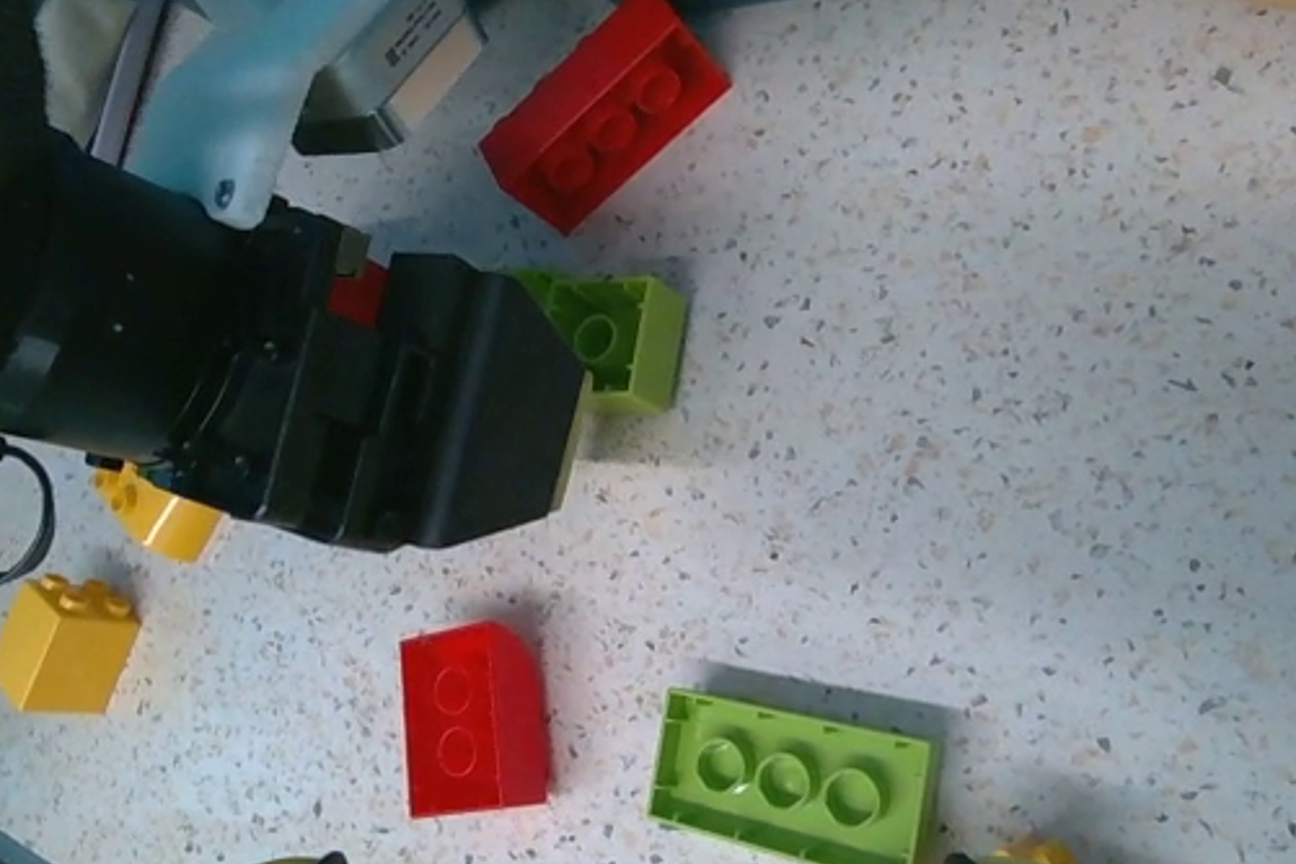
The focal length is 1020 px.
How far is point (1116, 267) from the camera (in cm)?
21.9
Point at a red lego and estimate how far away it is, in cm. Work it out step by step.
Location: (637, 78)
Edge pixels: (516, 197), (690, 31)
Apparent size = sqrt((690 - 516)^2 + (197 - 31)^2) = 240 px
True size: about 6.3 cm
Distance = focal length * true size / apparent size = 1020 * 6.3 / 240 = 26.8 cm
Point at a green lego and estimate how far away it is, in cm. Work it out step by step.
Location: (821, 792)
Edge pixels: (657, 760), (932, 819)
Apparent size = sqrt((932 - 657)^2 + (819 - 760)^2) = 281 px
True size: about 6.6 cm
Distance = focal length * true size / apparent size = 1020 * 6.6 / 281 = 24.0 cm
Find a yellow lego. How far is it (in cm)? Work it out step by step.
Location: (63, 648)
Edge pixels: (7, 622), (121, 672)
Apparent size = sqrt((121 - 7)^2 + (672 - 622)^2) = 124 px
True size: about 4.3 cm
Distance = focal length * true size / apparent size = 1020 * 4.3 / 124 = 35.4 cm
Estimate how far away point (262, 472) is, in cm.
18.8
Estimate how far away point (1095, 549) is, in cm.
21.2
